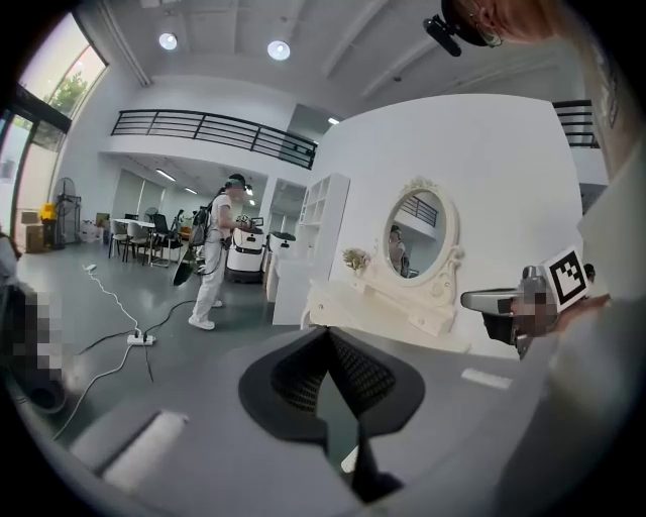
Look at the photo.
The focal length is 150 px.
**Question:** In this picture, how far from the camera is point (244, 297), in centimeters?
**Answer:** 211.6 centimeters

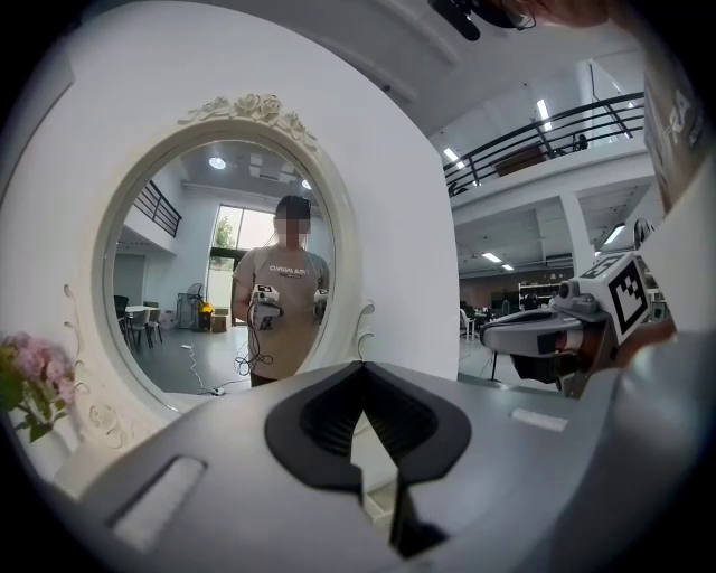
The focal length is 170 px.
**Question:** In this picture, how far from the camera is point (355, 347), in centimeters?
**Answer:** 32.5 centimeters

